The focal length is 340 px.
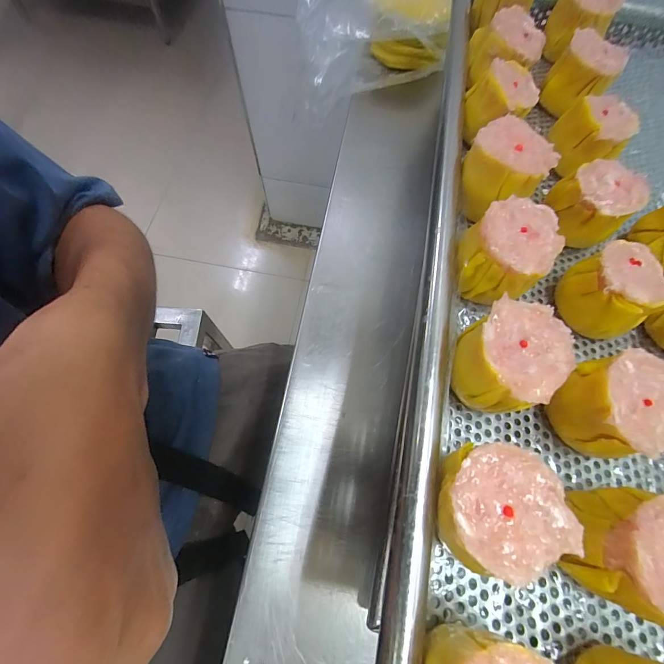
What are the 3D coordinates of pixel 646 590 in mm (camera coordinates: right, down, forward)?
(88, 72, 94)

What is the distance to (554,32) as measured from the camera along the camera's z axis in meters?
0.22

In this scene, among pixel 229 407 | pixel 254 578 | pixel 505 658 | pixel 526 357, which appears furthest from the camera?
pixel 229 407

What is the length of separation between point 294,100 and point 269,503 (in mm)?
785

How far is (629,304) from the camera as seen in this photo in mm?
133

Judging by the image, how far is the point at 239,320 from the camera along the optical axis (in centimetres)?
124.2

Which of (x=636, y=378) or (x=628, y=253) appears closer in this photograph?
(x=636, y=378)

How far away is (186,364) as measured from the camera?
1.366 ft

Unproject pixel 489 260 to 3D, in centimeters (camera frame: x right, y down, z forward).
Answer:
(6.2, -2.8, 13.2)

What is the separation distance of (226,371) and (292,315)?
79.0cm

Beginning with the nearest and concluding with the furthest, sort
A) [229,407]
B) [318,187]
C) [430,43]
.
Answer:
1. [430,43]
2. [229,407]
3. [318,187]

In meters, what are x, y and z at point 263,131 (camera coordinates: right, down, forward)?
(-0.183, -0.535, 0.897)

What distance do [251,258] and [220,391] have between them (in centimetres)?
88.9

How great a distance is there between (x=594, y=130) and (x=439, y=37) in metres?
0.19

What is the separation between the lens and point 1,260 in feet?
0.74

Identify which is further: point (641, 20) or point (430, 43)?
point (430, 43)

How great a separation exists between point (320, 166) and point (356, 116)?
605mm

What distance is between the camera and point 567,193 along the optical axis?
0.16m

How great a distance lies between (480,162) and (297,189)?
0.99 meters

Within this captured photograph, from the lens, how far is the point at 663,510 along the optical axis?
0.326 ft

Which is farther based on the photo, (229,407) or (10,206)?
(229,407)

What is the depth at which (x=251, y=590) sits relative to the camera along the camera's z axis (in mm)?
173

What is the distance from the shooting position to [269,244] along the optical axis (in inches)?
50.37
